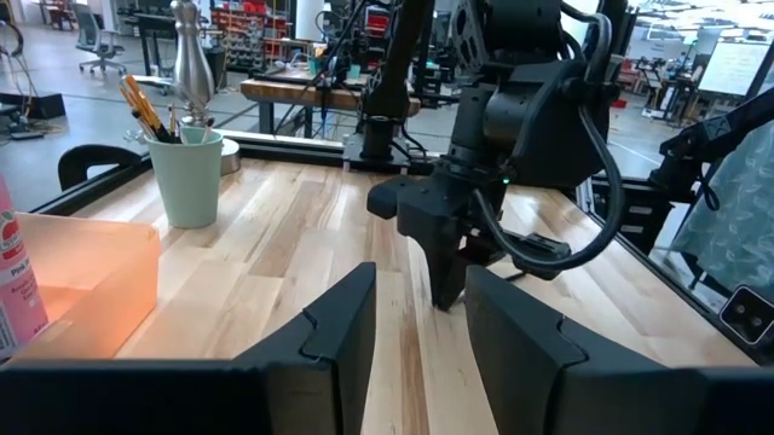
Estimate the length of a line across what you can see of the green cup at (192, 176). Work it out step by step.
Physical size ≈ 6.7 cm
Opposite edges: (159, 185), (218, 170)
Apparent size = √((218 - 159)² + (185 - 170)²) = 61 px
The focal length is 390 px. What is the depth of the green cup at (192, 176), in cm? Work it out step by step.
Depth = focal length · physical size / apparent size = 390 · 6.7 / 61 = 42.8 cm
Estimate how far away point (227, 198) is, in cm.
57.6
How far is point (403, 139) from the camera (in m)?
0.847
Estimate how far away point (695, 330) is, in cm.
40.0
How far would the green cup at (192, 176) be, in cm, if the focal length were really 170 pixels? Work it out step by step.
Depth = focal length · physical size / apparent size = 170 · 6.7 / 61 = 18.7 cm
